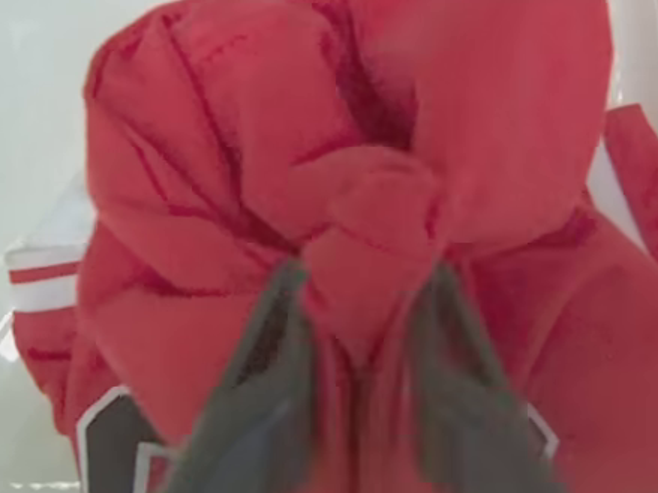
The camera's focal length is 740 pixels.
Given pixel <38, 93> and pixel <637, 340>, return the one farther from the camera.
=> Pixel <38, 93>
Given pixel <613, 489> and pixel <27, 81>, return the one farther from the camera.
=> Pixel <27, 81>
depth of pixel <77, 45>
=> 8.7 inches
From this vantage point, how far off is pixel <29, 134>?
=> 8.8 inches
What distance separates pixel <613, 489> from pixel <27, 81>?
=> 7.7 inches
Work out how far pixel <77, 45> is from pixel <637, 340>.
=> 6.9 inches
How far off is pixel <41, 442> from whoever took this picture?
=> 9.1 inches
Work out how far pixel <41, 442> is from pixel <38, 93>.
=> 4.1 inches
